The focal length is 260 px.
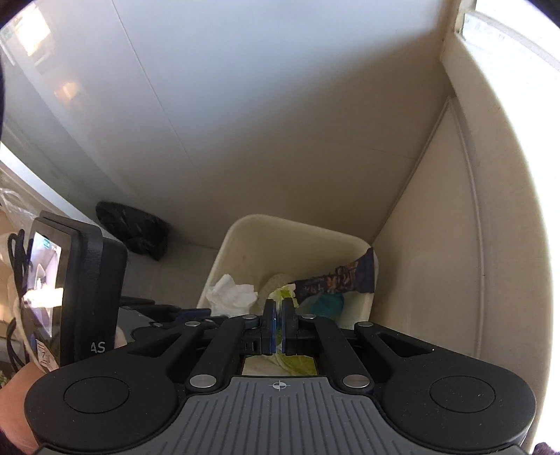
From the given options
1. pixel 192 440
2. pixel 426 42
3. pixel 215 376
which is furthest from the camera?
pixel 426 42

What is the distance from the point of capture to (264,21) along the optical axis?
0.553 ft

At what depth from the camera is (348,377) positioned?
5.6 cm

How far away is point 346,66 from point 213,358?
9.67 inches

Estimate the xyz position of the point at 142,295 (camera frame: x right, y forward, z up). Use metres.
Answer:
(-0.430, 0.718, -0.164)

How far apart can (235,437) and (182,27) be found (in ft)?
1.01

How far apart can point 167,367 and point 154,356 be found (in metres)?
0.01

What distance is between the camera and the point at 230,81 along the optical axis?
23.8cm

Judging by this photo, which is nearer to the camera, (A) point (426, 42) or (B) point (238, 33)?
(A) point (426, 42)

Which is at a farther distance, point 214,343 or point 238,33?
point 238,33

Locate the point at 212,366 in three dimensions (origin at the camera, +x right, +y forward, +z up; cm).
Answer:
(-1.8, 6.2, -3.3)

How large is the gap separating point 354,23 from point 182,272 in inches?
28.72

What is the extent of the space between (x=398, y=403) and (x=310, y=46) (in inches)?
9.97

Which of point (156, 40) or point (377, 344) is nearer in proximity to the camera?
point (377, 344)

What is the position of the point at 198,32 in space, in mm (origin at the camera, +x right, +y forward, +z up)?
(-83, 187, 208)

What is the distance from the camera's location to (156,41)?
201 mm

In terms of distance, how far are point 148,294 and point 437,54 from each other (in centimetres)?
84.8

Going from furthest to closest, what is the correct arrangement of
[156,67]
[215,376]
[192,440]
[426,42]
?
[156,67] → [426,42] → [215,376] → [192,440]

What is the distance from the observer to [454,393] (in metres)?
0.04

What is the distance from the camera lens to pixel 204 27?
0.594ft

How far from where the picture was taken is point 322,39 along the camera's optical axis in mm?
176

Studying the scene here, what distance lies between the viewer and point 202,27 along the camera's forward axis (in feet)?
0.60

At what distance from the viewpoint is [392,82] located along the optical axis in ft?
0.64
